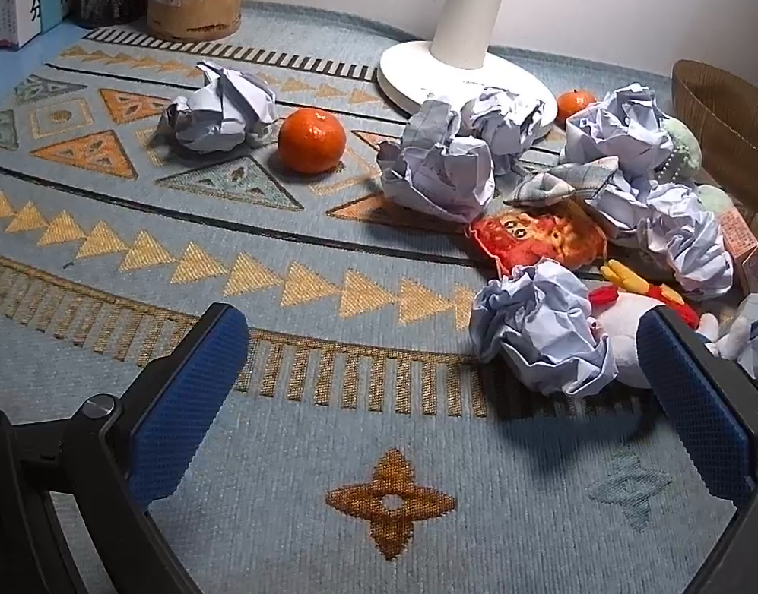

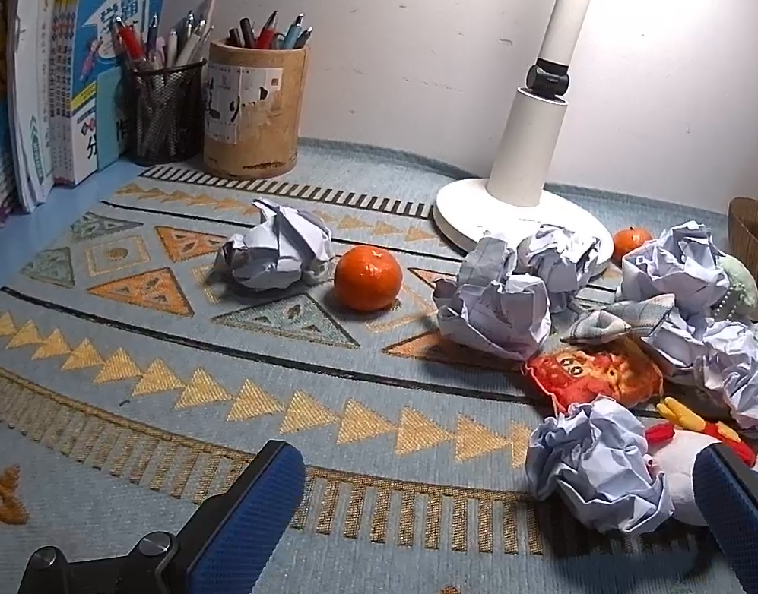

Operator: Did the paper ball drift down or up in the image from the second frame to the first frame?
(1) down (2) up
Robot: 2
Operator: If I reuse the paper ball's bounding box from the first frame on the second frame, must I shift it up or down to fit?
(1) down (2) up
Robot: 1
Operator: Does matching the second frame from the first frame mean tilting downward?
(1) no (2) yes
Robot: 1
